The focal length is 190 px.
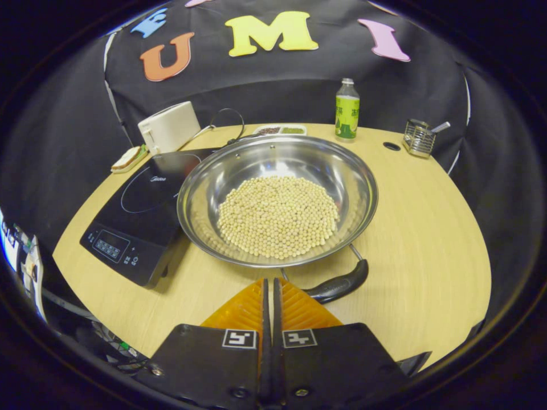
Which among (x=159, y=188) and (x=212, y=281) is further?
(x=159, y=188)

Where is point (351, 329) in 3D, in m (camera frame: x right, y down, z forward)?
(0.038, 0.068, 0.062)

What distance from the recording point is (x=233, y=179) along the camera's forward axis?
318 mm

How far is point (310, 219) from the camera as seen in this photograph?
259 millimetres

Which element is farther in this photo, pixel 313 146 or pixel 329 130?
pixel 329 130

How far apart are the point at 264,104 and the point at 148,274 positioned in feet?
2.474

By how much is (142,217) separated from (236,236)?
165mm

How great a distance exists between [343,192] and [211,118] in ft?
2.384

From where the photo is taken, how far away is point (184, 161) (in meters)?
0.364

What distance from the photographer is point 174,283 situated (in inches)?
8.33

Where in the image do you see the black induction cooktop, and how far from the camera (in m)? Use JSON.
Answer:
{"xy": [135, 219], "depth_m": 0.240}

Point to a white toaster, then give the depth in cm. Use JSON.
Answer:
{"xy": [168, 126], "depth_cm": 45.0}

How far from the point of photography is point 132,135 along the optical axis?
68.4cm

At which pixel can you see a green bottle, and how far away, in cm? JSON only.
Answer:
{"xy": [347, 110], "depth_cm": 38.5}

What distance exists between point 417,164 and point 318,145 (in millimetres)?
305

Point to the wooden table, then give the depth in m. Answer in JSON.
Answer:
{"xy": [415, 240], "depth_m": 0.218}

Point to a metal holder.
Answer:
[419,137]

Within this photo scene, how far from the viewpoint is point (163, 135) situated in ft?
1.486

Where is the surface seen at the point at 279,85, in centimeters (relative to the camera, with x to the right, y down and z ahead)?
(2.8, -53.9, 58.0)

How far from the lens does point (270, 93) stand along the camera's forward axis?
61.2cm

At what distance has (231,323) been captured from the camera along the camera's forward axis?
0.262 feet

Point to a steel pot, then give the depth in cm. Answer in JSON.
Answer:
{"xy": [351, 176], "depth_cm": 26.0}

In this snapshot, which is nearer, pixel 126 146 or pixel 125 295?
pixel 125 295
